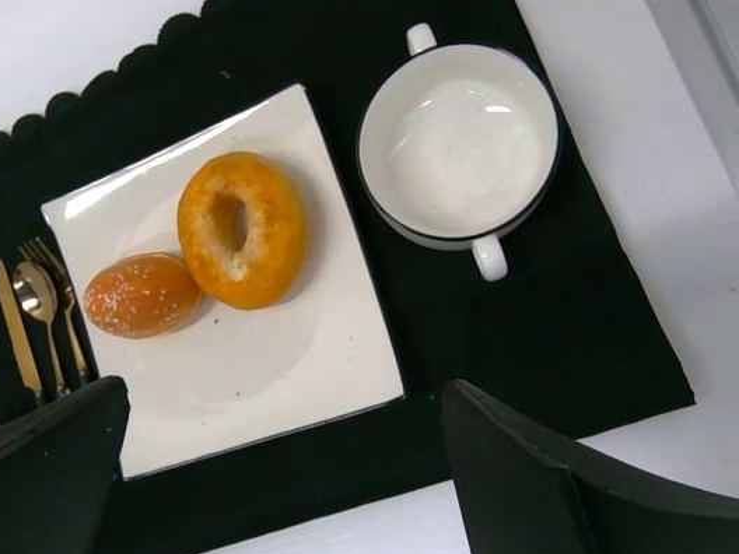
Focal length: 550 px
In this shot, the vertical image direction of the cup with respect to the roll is up.
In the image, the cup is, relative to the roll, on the right.
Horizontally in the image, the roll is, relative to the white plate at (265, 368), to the left.
